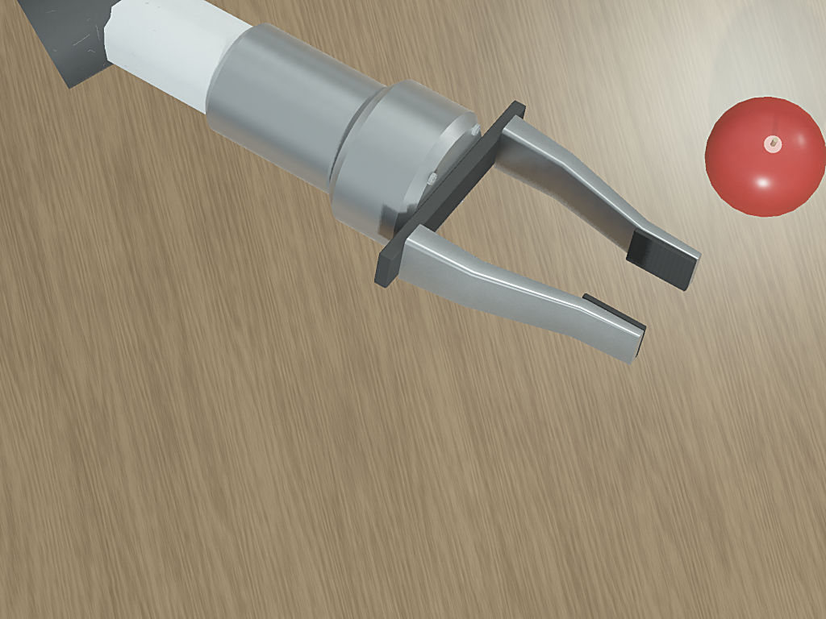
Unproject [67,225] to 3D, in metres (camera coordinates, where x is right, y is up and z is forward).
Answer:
(-0.179, 0.044, 1.271)

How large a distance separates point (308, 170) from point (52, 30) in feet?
0.398

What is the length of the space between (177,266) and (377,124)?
0.325m

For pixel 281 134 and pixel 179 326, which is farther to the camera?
pixel 179 326

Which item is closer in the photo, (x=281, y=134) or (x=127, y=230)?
(x=281, y=134)

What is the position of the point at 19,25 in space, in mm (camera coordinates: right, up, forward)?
(-206, 149, 1288)

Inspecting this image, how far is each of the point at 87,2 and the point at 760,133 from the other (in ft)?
1.229

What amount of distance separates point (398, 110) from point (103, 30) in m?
0.134

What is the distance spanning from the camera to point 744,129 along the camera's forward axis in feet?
4.005

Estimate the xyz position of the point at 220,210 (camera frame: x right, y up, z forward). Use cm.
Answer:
(-9.9, 5.1, 127.1)

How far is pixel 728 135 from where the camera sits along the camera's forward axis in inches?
48.21

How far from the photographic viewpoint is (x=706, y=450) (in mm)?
1249

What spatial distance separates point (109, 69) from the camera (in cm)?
128.4

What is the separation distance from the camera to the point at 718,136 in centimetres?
123.1

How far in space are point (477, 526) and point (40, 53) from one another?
33.6 cm

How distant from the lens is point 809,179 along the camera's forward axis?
4.015ft

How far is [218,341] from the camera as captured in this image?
49.62 inches

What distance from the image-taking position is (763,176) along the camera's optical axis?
1217 mm

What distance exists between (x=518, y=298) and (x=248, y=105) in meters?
0.137

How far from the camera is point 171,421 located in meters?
1.254
